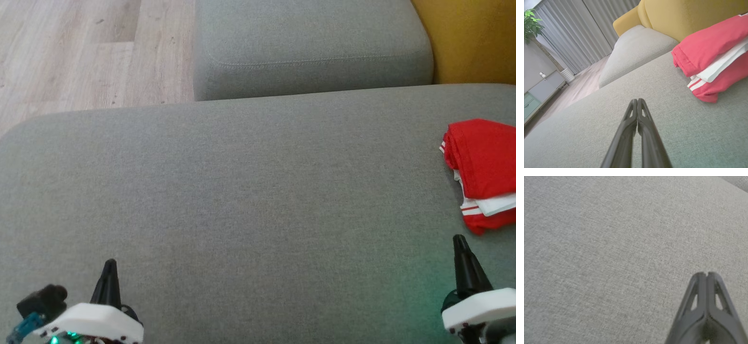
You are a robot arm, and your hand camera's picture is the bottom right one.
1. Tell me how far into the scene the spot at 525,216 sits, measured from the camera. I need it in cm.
21.3 cm from the camera.
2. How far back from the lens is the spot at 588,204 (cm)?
Around 24.0 cm.
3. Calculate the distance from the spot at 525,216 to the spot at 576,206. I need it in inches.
About 1.6 in.
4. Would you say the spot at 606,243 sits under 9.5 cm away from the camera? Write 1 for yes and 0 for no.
0
